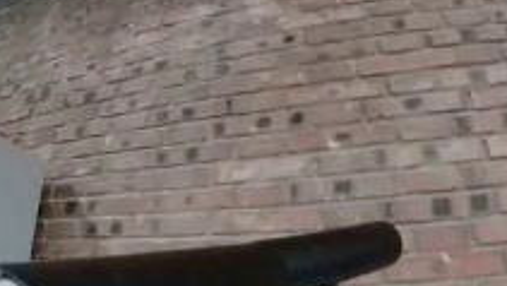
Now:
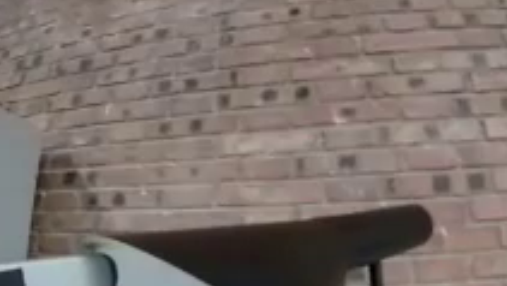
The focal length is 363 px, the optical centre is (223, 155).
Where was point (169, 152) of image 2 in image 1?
[166, 181]
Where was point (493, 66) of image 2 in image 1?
[493, 81]
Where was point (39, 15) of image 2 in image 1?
[49, 50]
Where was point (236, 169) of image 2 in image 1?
[231, 197]
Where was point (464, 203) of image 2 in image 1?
[467, 226]
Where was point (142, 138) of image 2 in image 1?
[141, 167]
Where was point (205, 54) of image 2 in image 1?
[202, 83]
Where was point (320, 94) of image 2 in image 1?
[315, 120]
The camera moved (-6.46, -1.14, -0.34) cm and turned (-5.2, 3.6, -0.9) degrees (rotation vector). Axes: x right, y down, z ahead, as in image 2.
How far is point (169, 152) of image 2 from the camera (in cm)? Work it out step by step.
In image 1: (166, 181)
Lens distortion: small
Corrected for the turn = (166, 181) rotated by (5.2, -3.6, 0.9) degrees = (142, 147)
Disparity in x = 142 - 169 = -27 px
Pixels from centre = 142 - 223 = -81 px
Depth = (focal length × move right - pixels from centre × move ahead) / disparity = (363 × (-6.46) - (-81) × (-0.34)) / (-27) = (-2344.98 - 27.54) / (-27) = -2372.52 / (-27) = 87.9 cm
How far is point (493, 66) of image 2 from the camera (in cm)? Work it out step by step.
In image 1: (493, 81)
Lens distortion: too large to triangulate
Depth by eye ≈ 73.1 cm
